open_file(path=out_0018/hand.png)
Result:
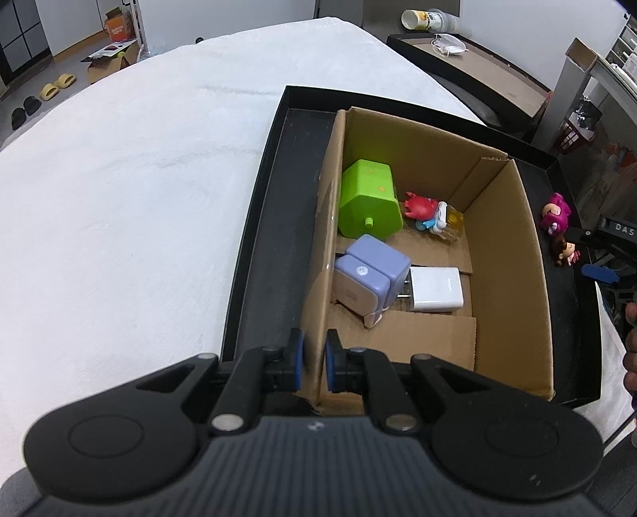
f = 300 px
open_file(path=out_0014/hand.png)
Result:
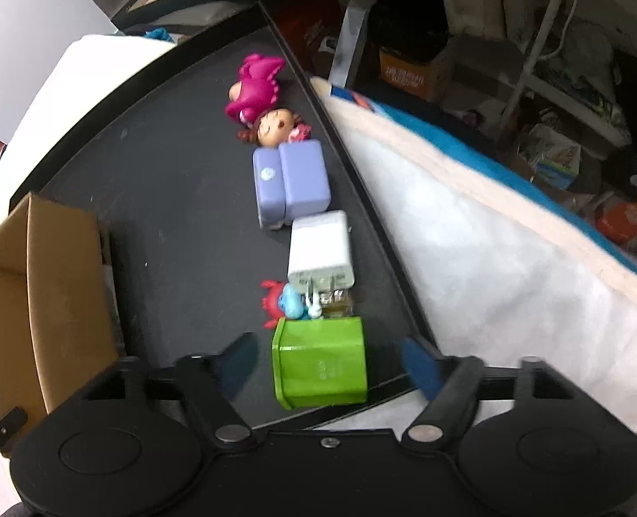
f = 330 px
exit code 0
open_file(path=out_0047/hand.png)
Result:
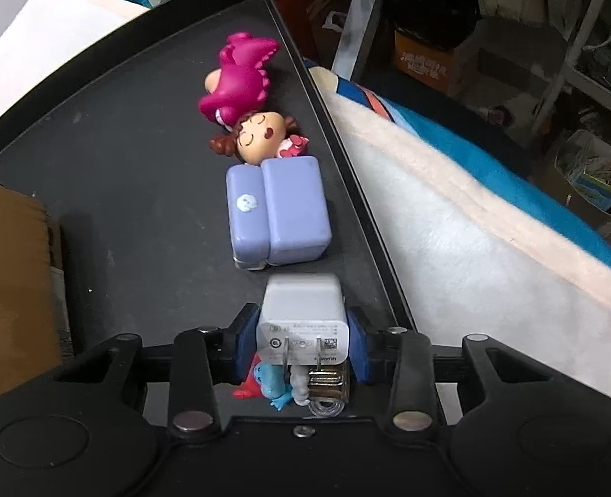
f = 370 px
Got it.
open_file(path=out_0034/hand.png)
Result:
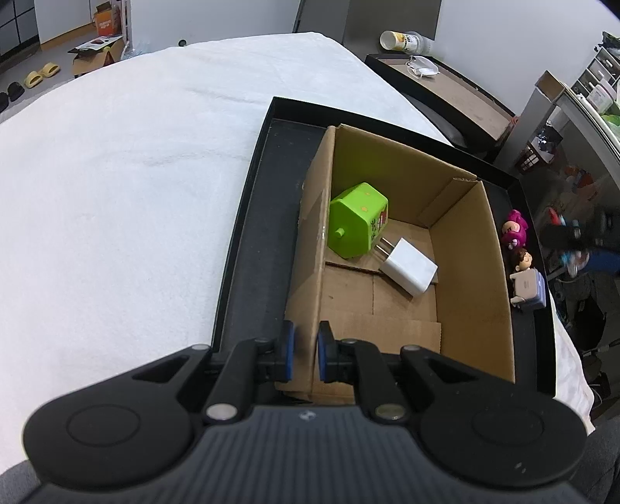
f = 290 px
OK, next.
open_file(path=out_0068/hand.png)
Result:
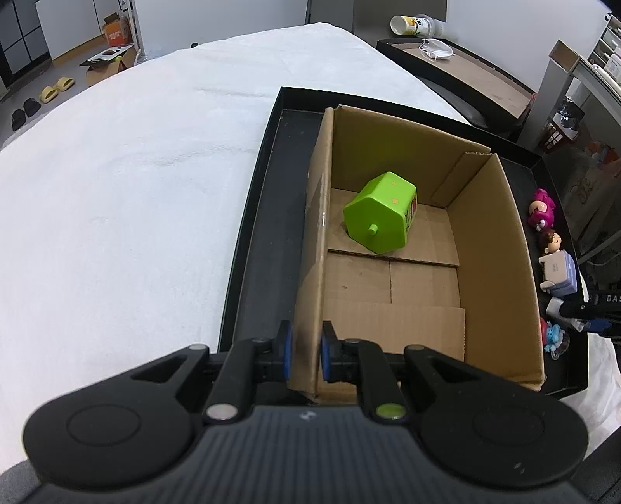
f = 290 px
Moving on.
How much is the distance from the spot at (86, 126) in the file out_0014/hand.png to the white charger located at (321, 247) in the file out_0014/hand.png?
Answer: 0.306 m
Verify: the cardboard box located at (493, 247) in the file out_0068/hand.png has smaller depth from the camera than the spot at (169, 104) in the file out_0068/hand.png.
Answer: yes
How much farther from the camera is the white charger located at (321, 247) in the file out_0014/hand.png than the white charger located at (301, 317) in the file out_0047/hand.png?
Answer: 0.056 m
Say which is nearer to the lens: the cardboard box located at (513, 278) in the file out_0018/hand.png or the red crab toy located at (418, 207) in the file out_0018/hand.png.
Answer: the cardboard box
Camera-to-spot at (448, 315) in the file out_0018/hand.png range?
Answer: 0.219 m
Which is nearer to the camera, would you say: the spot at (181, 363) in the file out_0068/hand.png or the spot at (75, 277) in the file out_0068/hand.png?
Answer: the spot at (181, 363) in the file out_0068/hand.png
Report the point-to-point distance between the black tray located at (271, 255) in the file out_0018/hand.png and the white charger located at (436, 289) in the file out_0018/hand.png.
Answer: 0.136 m
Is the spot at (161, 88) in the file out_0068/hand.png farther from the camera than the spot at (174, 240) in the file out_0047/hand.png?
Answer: yes
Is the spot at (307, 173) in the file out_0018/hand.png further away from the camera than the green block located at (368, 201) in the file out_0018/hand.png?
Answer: yes
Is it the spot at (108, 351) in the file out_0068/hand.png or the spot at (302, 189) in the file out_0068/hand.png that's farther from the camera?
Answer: the spot at (302, 189) in the file out_0068/hand.png
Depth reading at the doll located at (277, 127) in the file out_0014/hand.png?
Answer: 0.206 m
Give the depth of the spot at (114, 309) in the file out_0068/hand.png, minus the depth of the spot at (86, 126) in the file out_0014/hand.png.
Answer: -0.064 m
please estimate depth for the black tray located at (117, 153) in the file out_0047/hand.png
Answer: 0.235 m
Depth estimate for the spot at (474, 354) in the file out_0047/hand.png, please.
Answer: 0.080 m
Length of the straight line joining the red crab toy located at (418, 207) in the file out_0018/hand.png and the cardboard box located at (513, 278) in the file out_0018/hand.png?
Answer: 0.101 m
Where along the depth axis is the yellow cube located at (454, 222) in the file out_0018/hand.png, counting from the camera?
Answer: 0.236 m
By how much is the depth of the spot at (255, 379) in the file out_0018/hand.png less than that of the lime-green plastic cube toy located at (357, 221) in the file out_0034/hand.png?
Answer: 0.143 m
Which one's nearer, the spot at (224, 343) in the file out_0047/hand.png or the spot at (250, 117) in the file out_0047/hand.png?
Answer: the spot at (224, 343) in the file out_0047/hand.png
